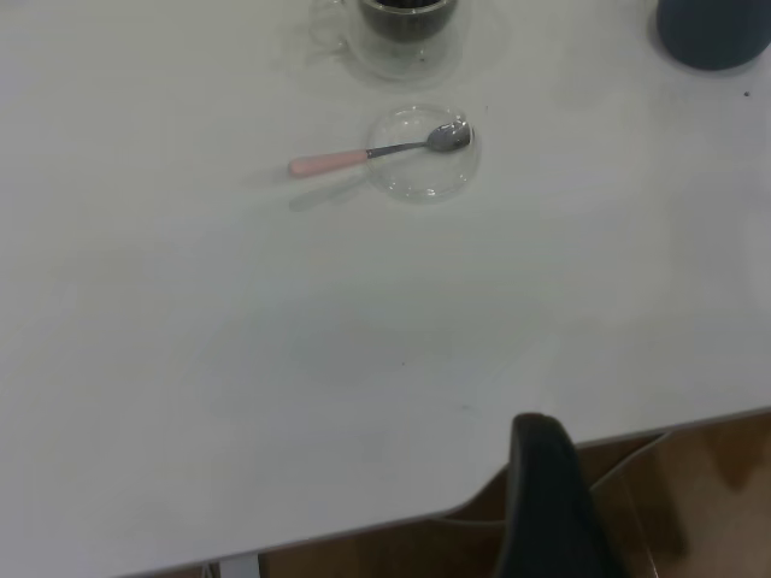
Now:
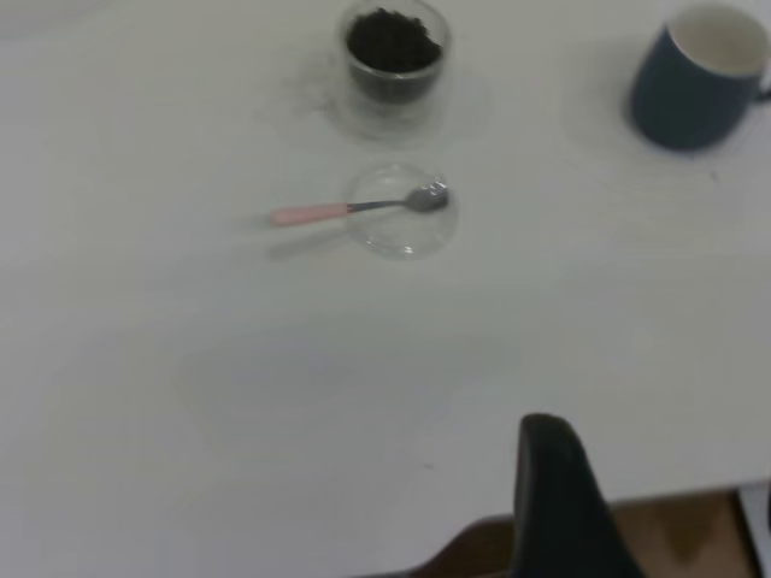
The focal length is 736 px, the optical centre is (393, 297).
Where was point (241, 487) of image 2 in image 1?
[277, 437]
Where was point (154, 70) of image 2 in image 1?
[164, 24]
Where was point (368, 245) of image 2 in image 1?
[389, 190]
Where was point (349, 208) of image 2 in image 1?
[369, 154]
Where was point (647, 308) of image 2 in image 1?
[681, 238]
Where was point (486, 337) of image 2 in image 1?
[514, 277]
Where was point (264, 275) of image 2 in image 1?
[287, 227]
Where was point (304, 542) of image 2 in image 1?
[341, 488]
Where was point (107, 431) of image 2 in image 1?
[143, 389]
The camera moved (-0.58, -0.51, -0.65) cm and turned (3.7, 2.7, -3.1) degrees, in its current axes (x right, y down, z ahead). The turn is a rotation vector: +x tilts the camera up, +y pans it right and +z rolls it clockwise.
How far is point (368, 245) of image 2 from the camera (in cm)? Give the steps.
In image 1: (389, 190)
Lens distortion: small
Corrected for the turn = (389, 190) rotated by (-3.7, -2.7, 3.1) degrees = (359, 237)
Parallax in x = 359 − 368 = -9 px, too small to triangulate
Depth ≈ 54.6 cm
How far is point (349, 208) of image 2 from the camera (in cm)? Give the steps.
In image 1: (369, 154)
Lens distortion: small
Corrected for the turn = (369, 154) rotated by (-3.7, -2.7, 3.1) degrees = (341, 200)
Parallax in x = 341 − 349 = -8 px, too small to triangulate
Depth ≈ 55.4 cm
